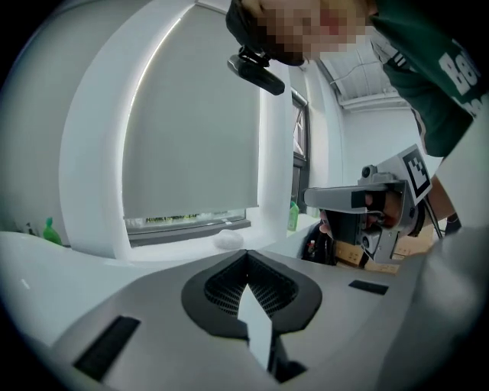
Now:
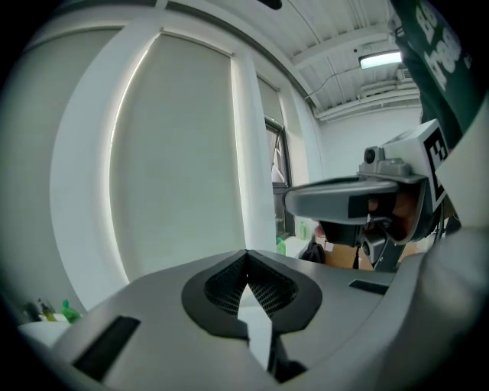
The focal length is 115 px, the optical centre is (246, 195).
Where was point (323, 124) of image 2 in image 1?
[347, 113]
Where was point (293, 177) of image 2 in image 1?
[312, 153]
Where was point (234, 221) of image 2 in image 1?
[249, 173]
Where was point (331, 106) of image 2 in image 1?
[356, 96]
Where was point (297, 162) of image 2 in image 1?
[318, 138]
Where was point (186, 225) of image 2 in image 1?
[198, 161]
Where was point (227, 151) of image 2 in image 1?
[250, 103]
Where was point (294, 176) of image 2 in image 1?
[314, 152]
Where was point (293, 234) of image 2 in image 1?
[305, 212]
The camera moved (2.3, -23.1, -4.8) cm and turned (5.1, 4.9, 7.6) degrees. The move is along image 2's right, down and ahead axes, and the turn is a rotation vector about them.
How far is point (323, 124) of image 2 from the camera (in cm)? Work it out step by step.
Match in image 1: (347, 113)
Lens distortion: too large to triangulate
Depth by eye ≈ 189.1 cm
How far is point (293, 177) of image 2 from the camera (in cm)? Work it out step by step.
Match in image 1: (312, 153)
Lens distortion: too large to triangulate
Depth by eye ≈ 127.7 cm
